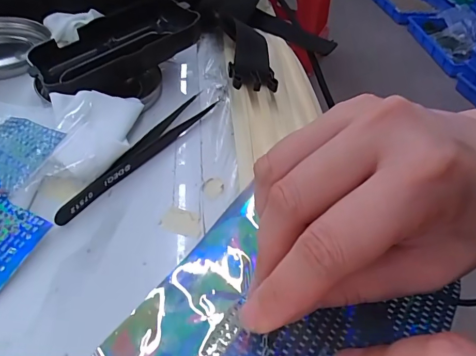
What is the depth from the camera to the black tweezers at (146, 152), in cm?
22.9
